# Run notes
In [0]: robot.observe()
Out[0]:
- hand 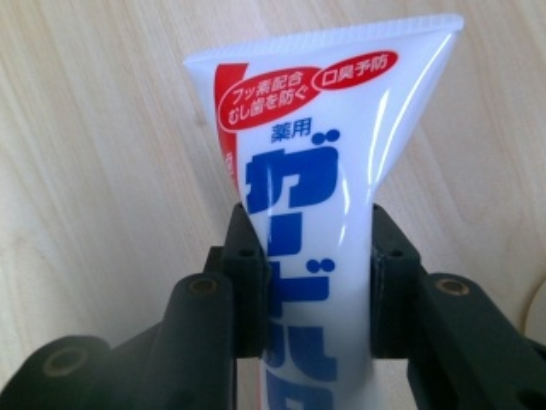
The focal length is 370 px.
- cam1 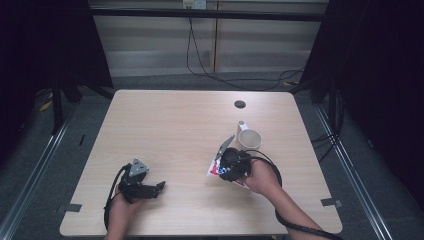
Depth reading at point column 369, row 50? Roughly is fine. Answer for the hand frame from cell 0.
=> 0.07 m
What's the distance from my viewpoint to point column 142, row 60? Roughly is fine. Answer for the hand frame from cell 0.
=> 0.15 m
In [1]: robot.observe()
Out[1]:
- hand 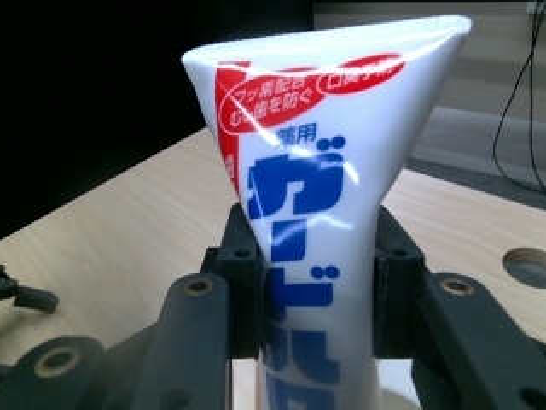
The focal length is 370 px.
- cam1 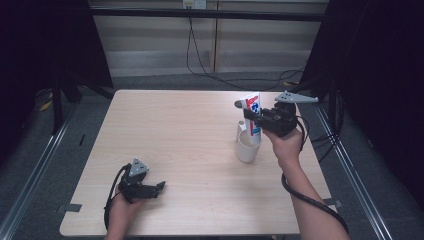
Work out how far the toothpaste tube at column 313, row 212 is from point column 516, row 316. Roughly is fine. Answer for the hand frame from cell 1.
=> 0.30 m
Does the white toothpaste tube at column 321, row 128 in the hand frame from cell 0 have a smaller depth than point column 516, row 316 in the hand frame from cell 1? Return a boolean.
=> true
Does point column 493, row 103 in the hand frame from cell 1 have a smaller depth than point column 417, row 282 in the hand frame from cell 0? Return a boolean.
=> false
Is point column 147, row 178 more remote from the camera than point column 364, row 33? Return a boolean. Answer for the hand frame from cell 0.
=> true
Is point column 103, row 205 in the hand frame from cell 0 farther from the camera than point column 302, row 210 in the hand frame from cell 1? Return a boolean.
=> true
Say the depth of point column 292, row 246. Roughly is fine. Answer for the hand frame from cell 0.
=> 0.08 m
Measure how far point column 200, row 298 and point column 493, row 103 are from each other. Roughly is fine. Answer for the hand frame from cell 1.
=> 1.47 m
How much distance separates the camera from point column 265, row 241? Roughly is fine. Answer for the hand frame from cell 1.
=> 0.08 m
